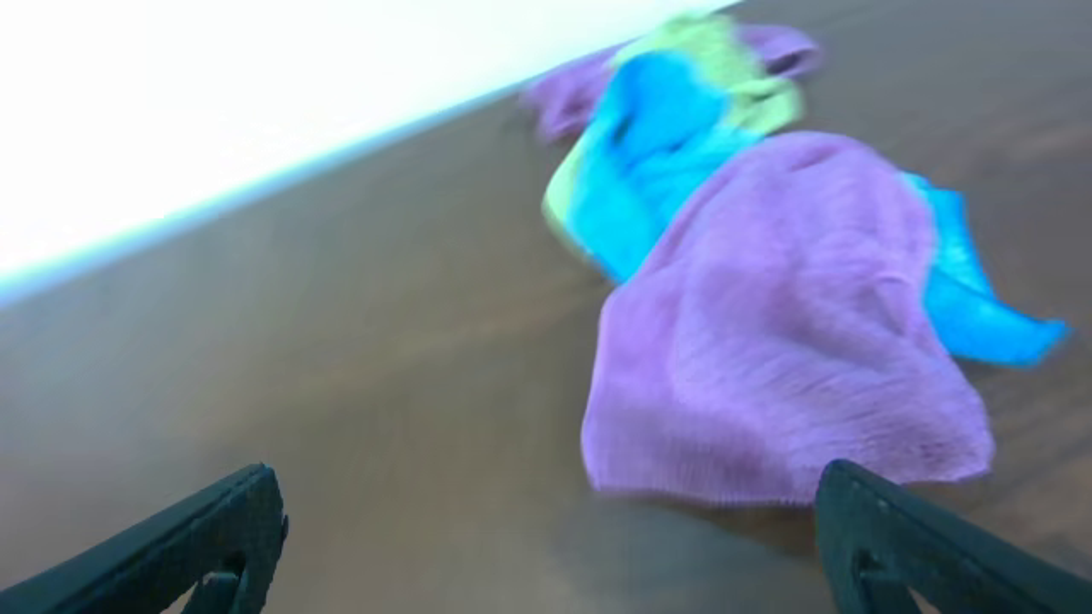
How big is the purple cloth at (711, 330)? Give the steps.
Real span ~ 14.4 cm
Edges: (597, 348), (921, 299)
Span in pixels = sqrt((921 - 597)**2 + (348 - 299)**2) = 328 px
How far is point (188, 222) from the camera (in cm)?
59.3
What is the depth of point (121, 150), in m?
0.594
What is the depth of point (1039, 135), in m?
0.317
